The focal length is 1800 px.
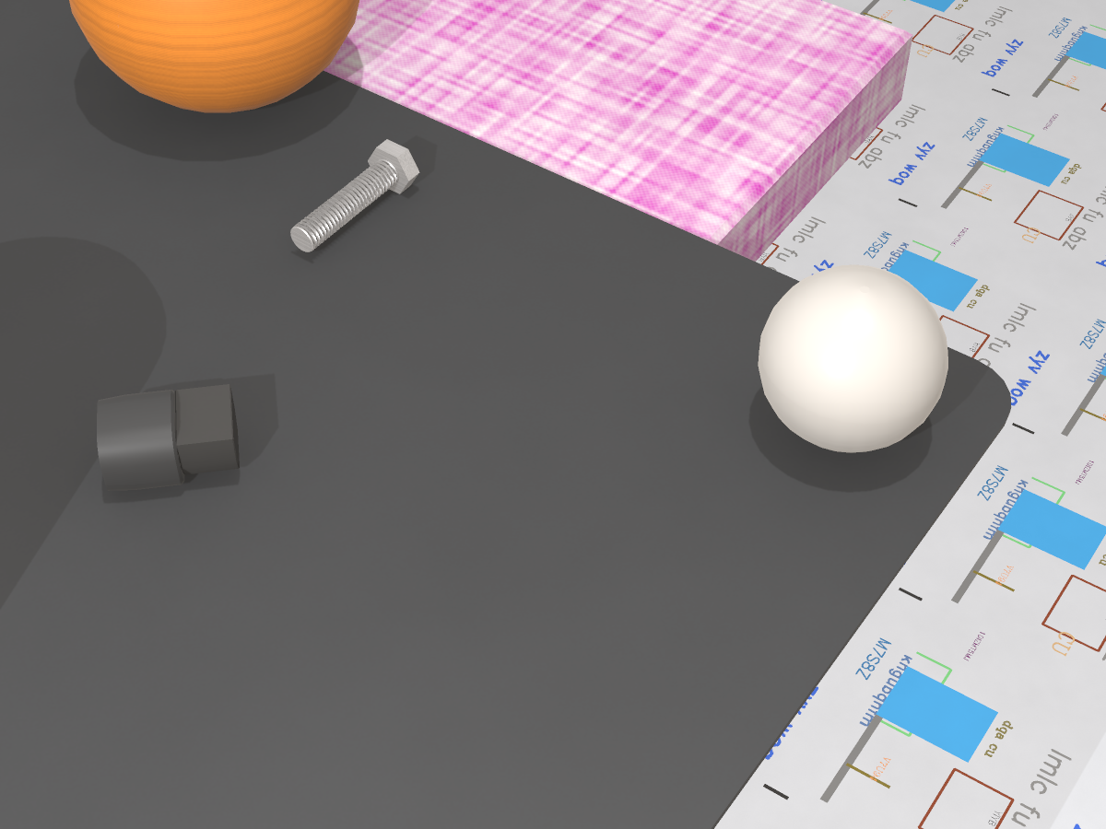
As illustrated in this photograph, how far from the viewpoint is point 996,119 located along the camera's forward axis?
1.638m

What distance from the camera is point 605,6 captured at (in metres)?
0.549

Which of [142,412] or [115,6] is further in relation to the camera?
[115,6]

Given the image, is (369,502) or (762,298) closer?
(369,502)

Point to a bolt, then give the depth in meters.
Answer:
(358, 194), 0.470 meters

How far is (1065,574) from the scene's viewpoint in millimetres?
1274

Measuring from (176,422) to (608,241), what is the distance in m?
0.128

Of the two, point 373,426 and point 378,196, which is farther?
point 378,196

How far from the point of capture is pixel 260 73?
475 millimetres

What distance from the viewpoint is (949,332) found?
1444mm

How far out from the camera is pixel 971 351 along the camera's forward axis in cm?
143.0

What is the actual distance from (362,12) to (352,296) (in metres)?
0.129

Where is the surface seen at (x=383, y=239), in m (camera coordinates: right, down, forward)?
(-0.044, -0.046, 0.471)

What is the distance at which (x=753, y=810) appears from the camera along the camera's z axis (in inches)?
44.94

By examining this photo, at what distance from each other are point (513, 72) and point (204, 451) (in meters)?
0.177

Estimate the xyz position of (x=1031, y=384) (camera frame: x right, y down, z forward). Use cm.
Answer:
(37.4, -2.3, 140.4)

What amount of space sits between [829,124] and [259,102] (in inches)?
6.33

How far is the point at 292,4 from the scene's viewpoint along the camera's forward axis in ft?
1.529
